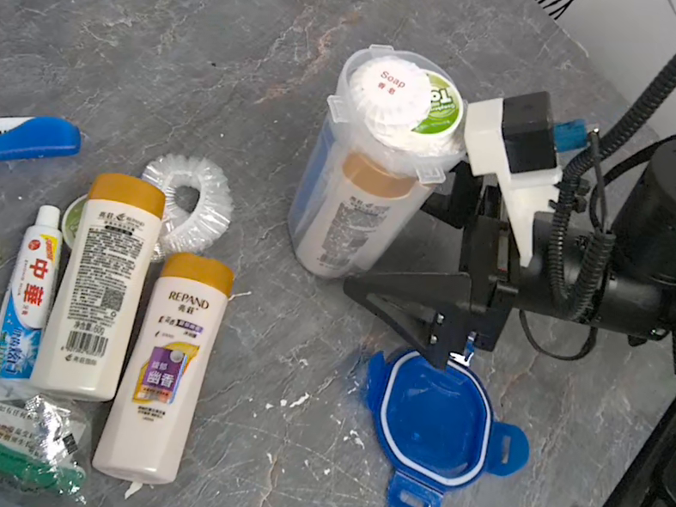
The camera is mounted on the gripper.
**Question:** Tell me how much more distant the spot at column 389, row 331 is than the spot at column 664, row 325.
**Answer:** 6.0 centimeters.

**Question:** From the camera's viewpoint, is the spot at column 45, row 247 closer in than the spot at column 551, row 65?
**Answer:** Yep.

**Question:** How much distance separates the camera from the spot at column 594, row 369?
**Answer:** 44.9 centimeters.

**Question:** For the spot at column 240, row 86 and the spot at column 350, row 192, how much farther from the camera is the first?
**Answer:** 13.7 centimeters.

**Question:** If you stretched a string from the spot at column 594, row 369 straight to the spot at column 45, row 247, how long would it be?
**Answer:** 39.4 centimeters.

